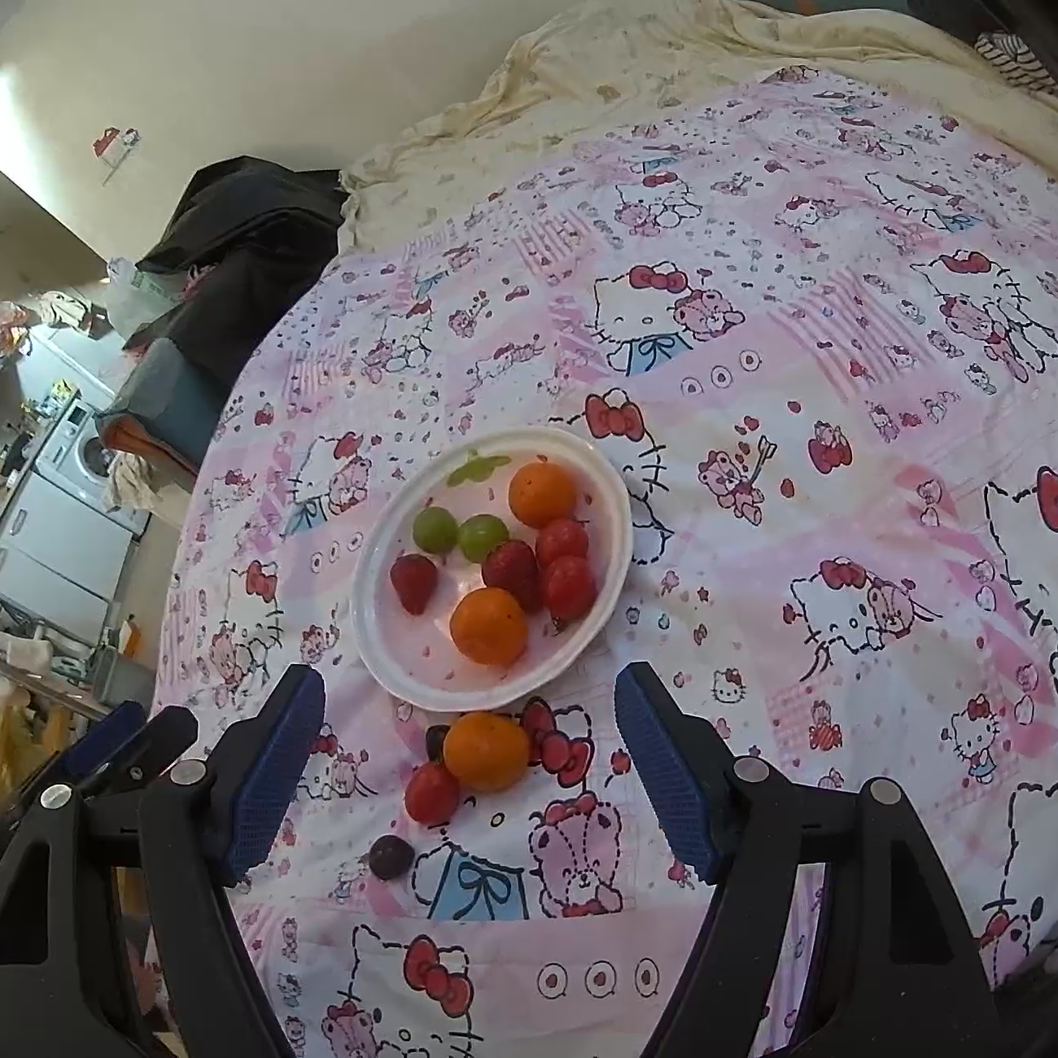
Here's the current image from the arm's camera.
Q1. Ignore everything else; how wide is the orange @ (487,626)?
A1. 4.3cm

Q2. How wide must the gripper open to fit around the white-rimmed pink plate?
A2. 19.5cm

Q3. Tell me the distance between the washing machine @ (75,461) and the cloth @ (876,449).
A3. 308.5cm

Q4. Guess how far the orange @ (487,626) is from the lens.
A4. 26.7cm

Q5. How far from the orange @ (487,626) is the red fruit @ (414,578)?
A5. 8.3cm

